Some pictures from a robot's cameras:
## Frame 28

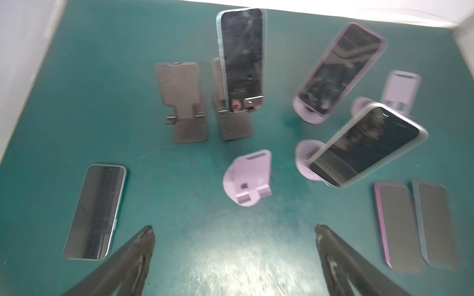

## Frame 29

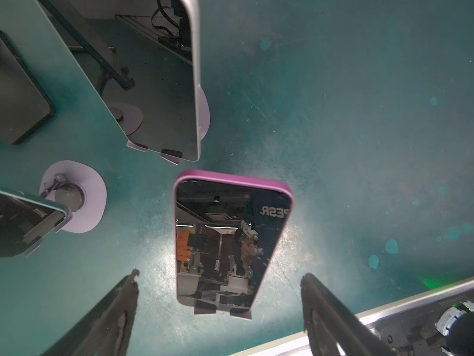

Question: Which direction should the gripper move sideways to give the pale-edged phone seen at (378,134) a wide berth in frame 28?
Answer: left

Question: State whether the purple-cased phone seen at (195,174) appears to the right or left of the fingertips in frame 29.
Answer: left

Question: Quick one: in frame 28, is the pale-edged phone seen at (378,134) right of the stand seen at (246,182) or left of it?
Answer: right

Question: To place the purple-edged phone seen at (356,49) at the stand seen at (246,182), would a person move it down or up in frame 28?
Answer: down

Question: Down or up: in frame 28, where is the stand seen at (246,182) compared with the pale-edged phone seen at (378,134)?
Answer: down

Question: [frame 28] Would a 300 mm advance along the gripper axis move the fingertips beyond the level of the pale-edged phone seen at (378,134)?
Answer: yes

